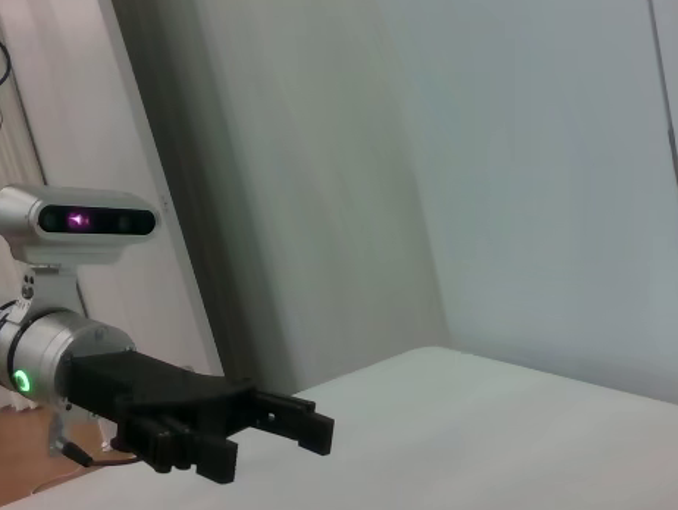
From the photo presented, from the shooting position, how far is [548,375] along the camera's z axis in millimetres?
888

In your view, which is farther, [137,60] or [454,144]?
[137,60]

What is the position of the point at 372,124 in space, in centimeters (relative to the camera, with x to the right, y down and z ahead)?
(5.2, -20.7, 140.3)

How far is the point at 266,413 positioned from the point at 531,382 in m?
0.41

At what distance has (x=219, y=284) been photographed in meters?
2.33

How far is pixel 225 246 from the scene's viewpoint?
2210 millimetres

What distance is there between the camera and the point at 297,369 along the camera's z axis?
1.98 m

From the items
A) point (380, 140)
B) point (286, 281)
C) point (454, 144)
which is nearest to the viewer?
point (454, 144)

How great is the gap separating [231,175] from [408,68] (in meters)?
1.09

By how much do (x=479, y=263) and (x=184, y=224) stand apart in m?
1.60

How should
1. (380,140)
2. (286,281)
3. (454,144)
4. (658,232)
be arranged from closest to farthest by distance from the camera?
(658,232) < (454,144) < (380,140) < (286,281)

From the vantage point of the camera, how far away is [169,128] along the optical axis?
2.37 meters

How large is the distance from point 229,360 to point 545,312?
1614mm

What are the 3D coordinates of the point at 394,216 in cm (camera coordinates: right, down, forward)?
(8.8, -6.1, 141.5)

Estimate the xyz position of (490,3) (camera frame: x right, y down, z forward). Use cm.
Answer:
(14.6, -24.1, 84.6)

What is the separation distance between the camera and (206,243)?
2.34 m

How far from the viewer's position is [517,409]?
32.16 inches

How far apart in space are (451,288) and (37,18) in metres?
1.97

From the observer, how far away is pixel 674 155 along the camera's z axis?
693mm

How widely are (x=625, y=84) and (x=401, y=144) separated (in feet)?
2.10

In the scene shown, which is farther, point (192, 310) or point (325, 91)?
point (192, 310)

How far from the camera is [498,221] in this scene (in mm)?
928

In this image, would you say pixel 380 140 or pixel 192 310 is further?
pixel 192 310
